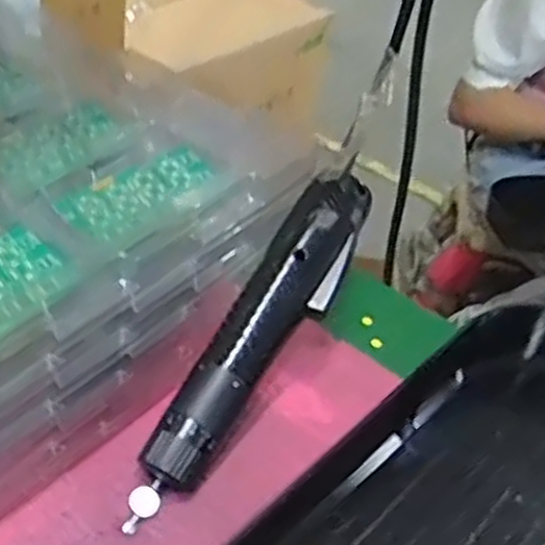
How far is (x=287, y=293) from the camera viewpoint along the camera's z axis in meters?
0.432

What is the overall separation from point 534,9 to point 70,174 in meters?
1.135

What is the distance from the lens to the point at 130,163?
475 mm

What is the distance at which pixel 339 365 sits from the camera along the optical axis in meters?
0.493

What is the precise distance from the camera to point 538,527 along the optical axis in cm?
41.2

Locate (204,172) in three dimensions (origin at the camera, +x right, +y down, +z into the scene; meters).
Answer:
(-0.040, -0.055, 0.473)

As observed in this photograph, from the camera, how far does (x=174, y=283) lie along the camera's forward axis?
1.397ft

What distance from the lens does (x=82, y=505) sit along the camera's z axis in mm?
385

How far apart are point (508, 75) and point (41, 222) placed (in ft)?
3.952

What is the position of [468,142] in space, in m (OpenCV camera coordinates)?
(0.354, -0.229, 1.617)

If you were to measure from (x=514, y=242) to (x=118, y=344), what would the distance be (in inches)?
41.52

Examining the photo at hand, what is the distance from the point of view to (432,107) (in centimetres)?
159.0

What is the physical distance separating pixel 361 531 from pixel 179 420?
0.345ft

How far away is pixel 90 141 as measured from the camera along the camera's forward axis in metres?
0.493

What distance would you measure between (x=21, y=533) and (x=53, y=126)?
0.836 ft

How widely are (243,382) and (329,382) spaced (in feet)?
0.278

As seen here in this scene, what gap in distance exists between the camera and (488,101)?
1495mm

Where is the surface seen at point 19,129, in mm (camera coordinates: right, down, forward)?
(-153, -85, 488)
